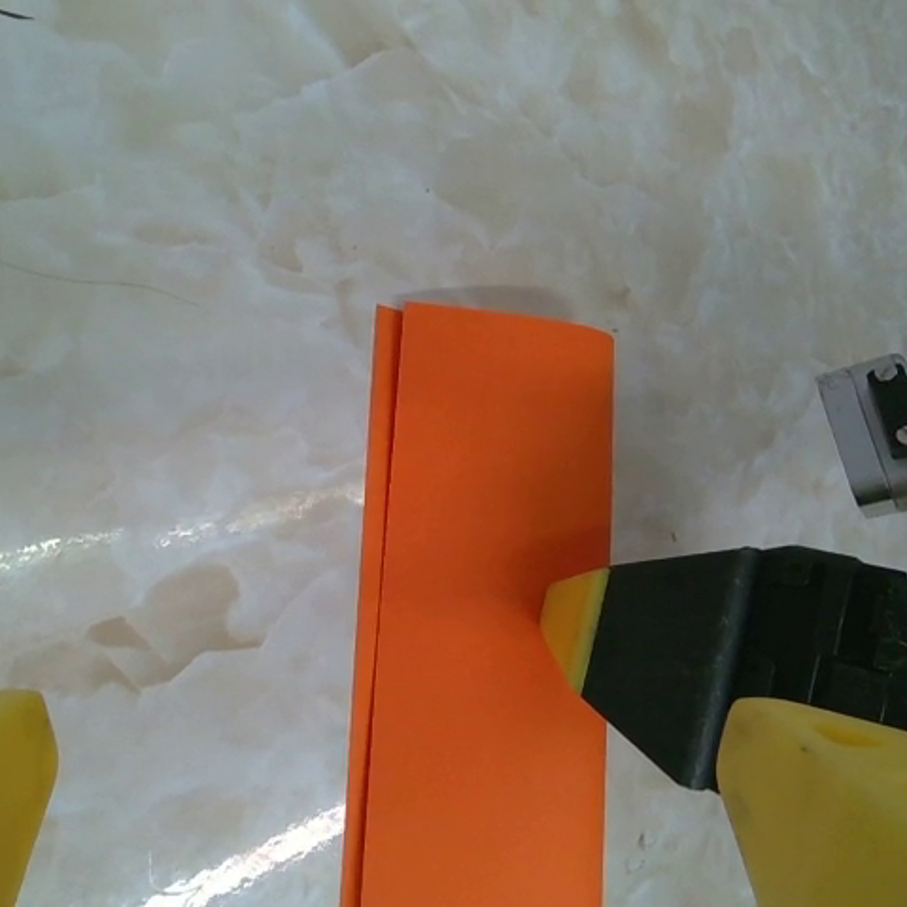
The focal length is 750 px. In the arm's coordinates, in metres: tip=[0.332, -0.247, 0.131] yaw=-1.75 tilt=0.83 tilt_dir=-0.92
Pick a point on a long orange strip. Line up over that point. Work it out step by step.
Long orange strip: at (479, 605)
Where the gripper would land: (114, 640)
Gap right in the picture ≈ 0.117 m
Gap up in the picture ≈ 0.005 m
Picture right, in the arm's axes = (cos(yaw), sin(yaw)) = (cos(-1.75), sin(-1.75)) = (-0.178, -0.984)
Picture up, in the arm's axes = (-sin(yaw), cos(yaw)) = (0.984, -0.178)
Move = gap right · picture right + gap up · picture up = 0.117 · (-0.178, -0.984) + 0.005 · (0.984, -0.178) = (-0.016, -0.116) m
Target = tip + move = (0.332, -0.247) + (-0.016, -0.116) = (0.316, -0.363) m
Distance to move = √((-0.016)² + (-0.116)²) = 0.117 m
Lined up already (within 0.02 m)? 0.117 ≥ 0.02, so no
